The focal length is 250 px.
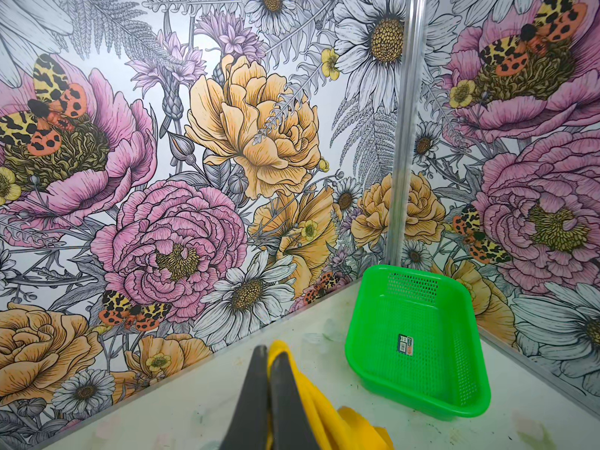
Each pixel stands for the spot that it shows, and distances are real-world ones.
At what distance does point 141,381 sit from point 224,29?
82.5 centimetres

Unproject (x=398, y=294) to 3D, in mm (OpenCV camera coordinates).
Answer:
(306, 204, 855)

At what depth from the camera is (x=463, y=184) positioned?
0.730 meters

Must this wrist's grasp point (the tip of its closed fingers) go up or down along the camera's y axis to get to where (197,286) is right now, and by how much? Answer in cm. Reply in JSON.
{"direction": "down", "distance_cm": 10.2}

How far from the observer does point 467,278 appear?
31.81 inches

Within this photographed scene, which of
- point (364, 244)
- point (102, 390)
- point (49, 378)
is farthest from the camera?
point (364, 244)

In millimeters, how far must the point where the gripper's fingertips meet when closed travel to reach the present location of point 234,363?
695

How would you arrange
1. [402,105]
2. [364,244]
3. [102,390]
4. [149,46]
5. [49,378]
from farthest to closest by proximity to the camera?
[364,244] → [402,105] → [102,390] → [49,378] → [149,46]

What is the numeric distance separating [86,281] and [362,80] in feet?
2.622

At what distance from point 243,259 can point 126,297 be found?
0.951 ft

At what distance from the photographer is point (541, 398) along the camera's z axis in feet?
2.020

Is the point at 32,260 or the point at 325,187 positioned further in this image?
the point at 325,187

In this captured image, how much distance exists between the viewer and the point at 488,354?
0.698 metres

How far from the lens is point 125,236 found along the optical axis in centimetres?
50.5

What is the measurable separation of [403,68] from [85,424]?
119.7 cm

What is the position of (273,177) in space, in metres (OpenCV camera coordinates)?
(-0.072, -0.117, 0.646)

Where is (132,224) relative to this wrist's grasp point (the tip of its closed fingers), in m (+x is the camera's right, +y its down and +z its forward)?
(-0.349, -0.049, 0.411)

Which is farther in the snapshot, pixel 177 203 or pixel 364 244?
pixel 364 244

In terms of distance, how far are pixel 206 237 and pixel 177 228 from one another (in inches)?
2.76

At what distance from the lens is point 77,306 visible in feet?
1.644

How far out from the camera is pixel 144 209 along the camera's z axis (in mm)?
507

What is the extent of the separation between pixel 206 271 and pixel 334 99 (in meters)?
0.533

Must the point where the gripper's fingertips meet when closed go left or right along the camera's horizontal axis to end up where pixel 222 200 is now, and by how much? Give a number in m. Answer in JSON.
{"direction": "left", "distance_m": 0.178}

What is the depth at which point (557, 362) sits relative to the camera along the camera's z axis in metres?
0.691

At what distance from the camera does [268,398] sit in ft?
0.231

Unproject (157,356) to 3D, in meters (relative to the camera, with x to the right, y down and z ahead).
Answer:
(-0.385, 0.328, 0.646)

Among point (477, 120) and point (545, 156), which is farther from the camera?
point (477, 120)
